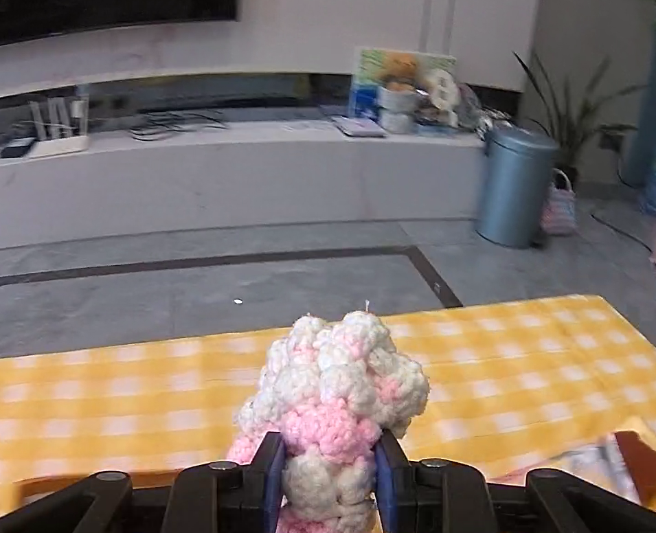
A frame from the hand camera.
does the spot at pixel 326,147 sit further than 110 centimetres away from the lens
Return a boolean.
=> true
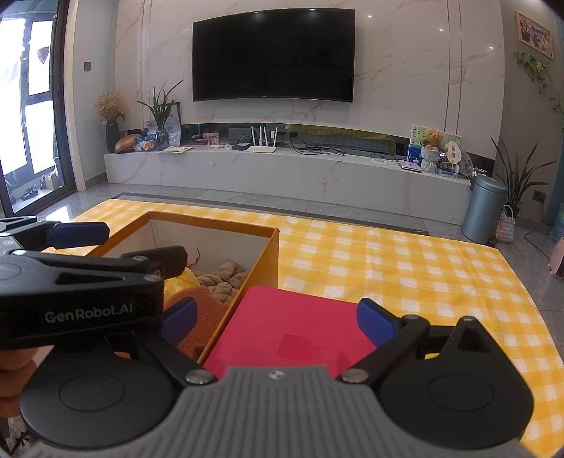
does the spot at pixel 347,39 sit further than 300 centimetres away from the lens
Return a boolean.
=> false
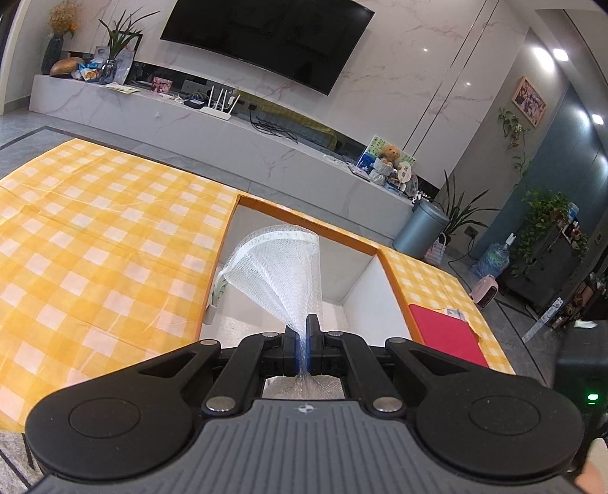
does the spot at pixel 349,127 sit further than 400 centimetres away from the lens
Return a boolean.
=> false
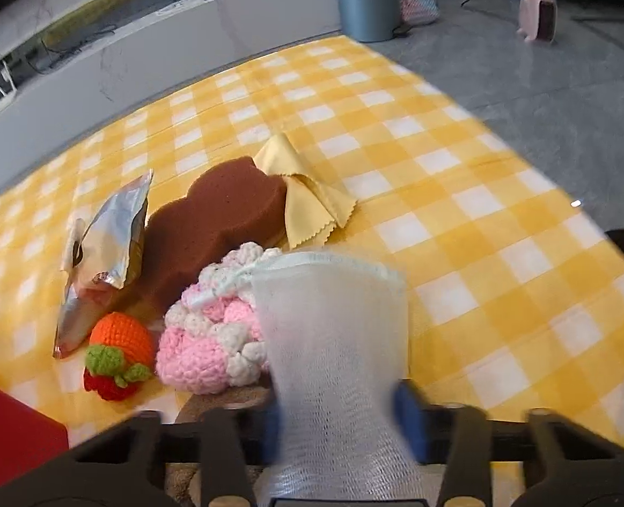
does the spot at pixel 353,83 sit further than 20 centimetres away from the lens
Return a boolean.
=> true
